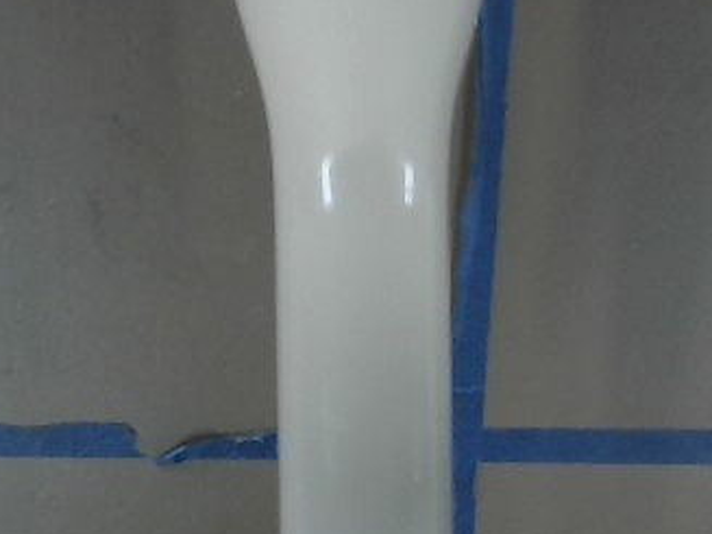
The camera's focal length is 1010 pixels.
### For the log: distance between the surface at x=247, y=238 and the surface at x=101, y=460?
The distance is about 7.1 cm.

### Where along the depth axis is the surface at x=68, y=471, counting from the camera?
Looks like 25.9 cm.

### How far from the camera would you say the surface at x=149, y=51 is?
About 23.0 cm.

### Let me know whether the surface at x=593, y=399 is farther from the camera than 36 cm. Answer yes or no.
no

